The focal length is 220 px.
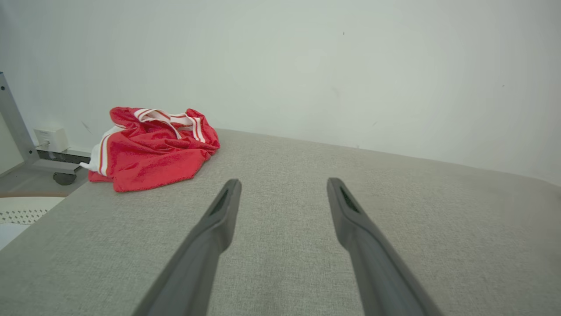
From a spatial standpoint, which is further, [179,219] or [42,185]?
[42,185]

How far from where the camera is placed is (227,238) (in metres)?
0.080

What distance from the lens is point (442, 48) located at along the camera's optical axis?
2.032ft

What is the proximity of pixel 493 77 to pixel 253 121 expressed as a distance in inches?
30.79

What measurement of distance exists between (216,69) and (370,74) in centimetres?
48.3

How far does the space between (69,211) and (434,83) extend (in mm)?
895

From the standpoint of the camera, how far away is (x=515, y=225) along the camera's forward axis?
0.287 m

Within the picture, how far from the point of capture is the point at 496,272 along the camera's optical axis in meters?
0.218

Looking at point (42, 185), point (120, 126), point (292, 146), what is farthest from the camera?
point (42, 185)

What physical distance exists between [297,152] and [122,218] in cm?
28.1

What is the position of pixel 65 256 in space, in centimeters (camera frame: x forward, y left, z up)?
(19.0, 19.9, -9.7)

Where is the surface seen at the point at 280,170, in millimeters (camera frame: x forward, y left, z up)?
(344, -1, -30)

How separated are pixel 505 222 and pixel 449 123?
54.4 cm

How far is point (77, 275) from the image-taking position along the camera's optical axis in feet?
0.578

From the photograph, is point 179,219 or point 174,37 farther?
point 174,37

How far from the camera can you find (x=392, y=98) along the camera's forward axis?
696mm

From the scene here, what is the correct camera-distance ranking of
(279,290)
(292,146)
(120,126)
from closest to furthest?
(279,290) → (120,126) → (292,146)

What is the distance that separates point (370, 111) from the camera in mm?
718

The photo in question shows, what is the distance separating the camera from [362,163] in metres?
0.400

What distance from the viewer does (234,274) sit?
190 mm

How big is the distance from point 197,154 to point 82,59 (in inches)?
29.20

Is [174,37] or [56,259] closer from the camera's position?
[56,259]

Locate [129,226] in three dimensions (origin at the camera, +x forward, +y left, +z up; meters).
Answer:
(0.227, 0.160, -0.080)
